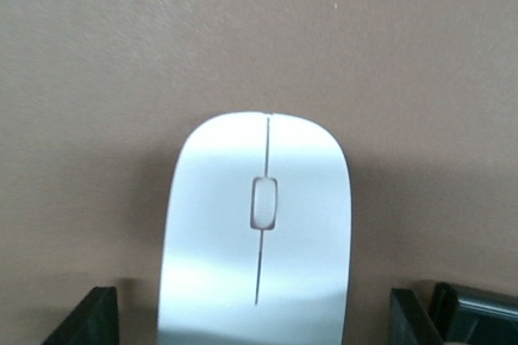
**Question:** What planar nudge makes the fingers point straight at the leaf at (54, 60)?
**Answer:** I can't see the leaf here.

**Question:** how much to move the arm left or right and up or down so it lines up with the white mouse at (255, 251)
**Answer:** 1 millimetre right, then 24 millimetres up

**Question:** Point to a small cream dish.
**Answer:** No small cream dish in view, so I can't say.

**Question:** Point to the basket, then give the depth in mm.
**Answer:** I can't find the basket in this picture.

